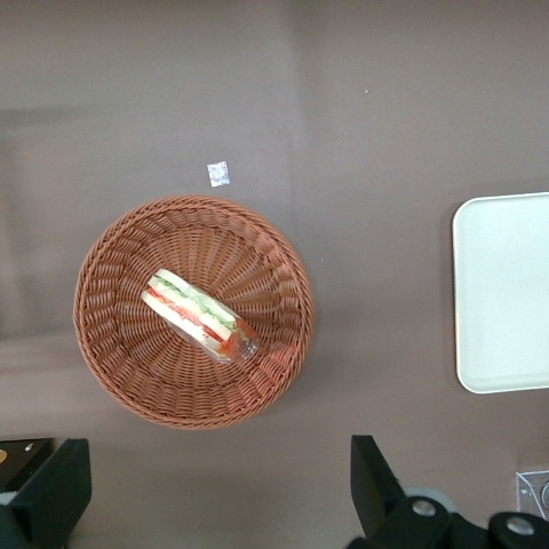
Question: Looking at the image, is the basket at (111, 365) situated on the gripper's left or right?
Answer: left

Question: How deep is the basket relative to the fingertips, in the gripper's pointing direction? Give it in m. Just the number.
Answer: 0.393

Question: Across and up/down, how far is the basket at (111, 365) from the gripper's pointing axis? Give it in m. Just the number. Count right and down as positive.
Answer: (-0.165, 0.123)

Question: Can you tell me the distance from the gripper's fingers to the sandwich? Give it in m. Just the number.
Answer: 0.337

